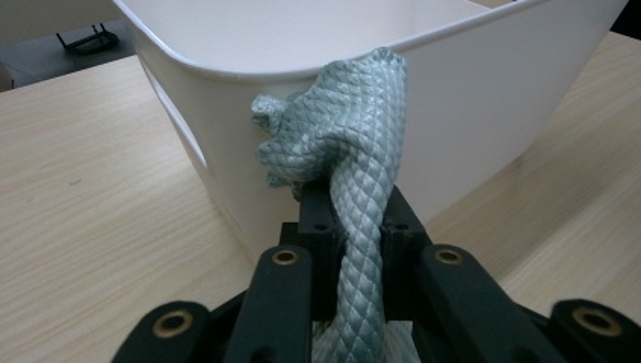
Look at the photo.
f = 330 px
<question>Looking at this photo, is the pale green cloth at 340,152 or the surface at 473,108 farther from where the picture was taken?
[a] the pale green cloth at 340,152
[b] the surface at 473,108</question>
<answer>[b] the surface at 473,108</answer>
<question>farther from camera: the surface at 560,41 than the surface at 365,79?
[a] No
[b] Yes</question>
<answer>[b] Yes</answer>
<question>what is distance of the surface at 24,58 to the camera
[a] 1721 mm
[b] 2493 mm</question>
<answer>[a] 1721 mm</answer>
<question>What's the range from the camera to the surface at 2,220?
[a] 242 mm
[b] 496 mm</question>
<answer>[a] 242 mm</answer>
